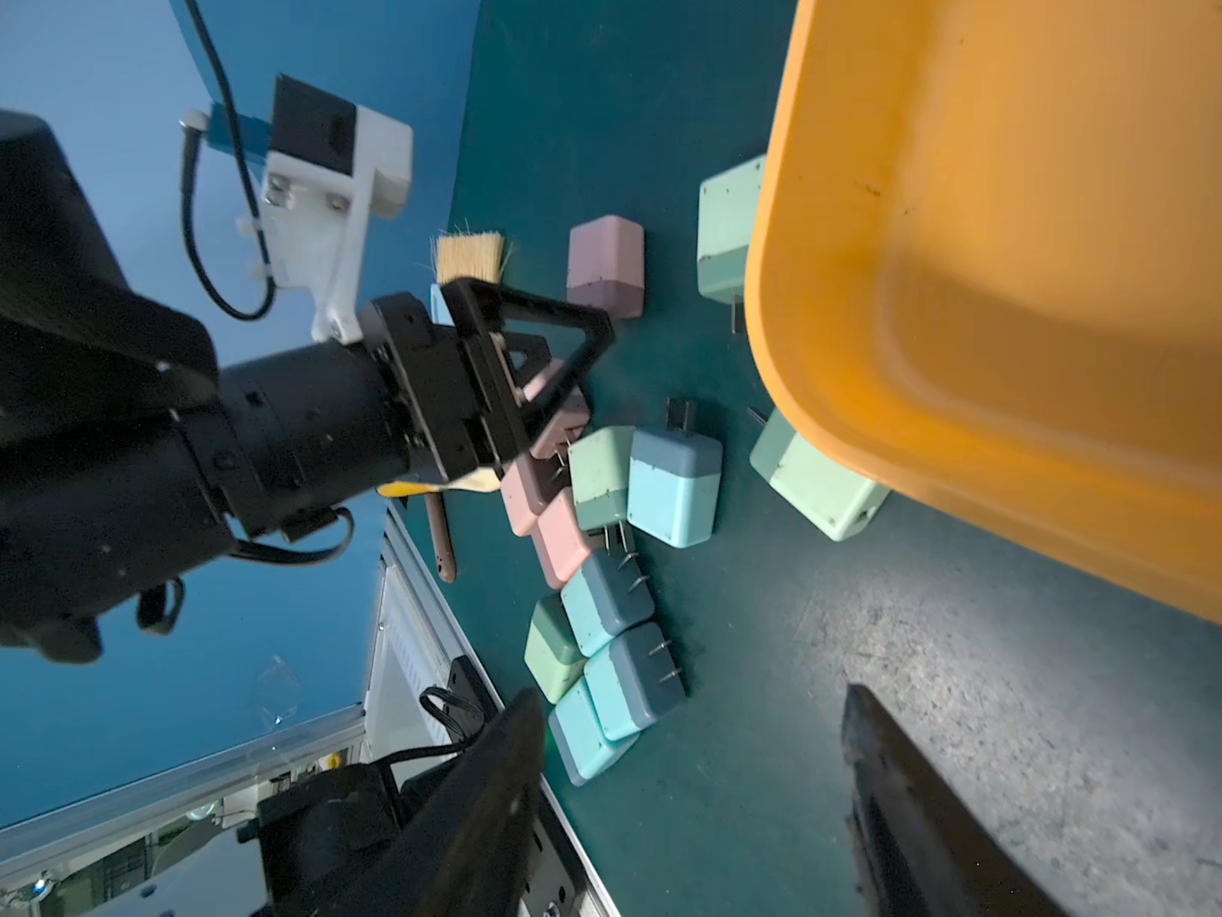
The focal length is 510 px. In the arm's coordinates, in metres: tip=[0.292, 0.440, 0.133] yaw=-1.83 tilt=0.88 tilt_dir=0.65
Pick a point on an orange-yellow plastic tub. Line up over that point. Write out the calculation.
Orange-yellow plastic tub: at (1080, 269)
Going straight down, the gripper lands at: (931, 602)
Error right in the picture ~ 0.044 m
Error up in the picture ~ 0.099 m
Picture right, in the arm's axes = (cos(yaw), sin(yaw)) = (cos(-1.83), sin(-1.83)) = (-0.256, -0.967)
Picture up, in the arm's axes = (-sin(yaw), cos(yaw)) = (0.967, -0.256)
Move = error right * picture right + error up * picture up = 0.044 * (-0.256, -0.967) + 0.099 * (0.967, -0.256) = (0.084, -0.068) m
Goal = tip + move = (0.292, 0.440) + (0.084, -0.068) = (0.376, 0.372) m
Distance to move = sqrt(0.084**2 + (-0.068)**2) = 0.108 m
Lined up already (within 0.02 m)? 0.108 >= 0.02, so no
